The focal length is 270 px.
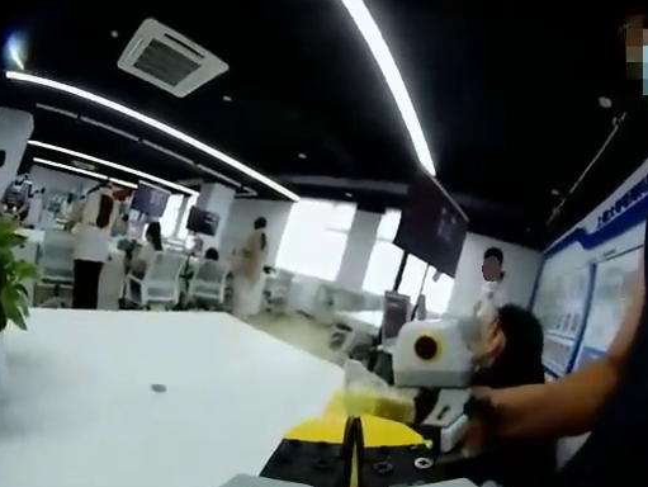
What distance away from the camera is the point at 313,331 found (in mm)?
4290

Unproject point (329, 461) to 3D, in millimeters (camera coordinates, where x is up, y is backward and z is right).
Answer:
(-62, -59, 0)

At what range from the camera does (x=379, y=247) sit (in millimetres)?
5099

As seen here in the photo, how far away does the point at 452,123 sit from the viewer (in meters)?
2.352

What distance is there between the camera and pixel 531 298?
3372mm

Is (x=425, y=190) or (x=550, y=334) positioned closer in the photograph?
(x=425, y=190)

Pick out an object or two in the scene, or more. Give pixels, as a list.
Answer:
- plastic bag (370, 398)

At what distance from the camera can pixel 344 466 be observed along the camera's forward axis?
5.7 cm

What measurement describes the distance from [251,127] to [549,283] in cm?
477.9

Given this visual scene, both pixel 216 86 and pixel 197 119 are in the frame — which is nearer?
pixel 216 86

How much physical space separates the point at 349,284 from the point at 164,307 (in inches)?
134.75

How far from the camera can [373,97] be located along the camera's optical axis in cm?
245.3

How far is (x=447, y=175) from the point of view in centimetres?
337.6

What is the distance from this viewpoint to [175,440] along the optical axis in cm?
33.2

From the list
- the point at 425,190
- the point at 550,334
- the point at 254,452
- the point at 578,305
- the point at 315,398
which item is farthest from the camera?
the point at 550,334

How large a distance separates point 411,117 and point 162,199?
3.034 metres

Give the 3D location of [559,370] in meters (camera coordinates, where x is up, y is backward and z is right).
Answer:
(-1.104, -1.574, 2.212)

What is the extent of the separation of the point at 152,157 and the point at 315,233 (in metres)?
4.217
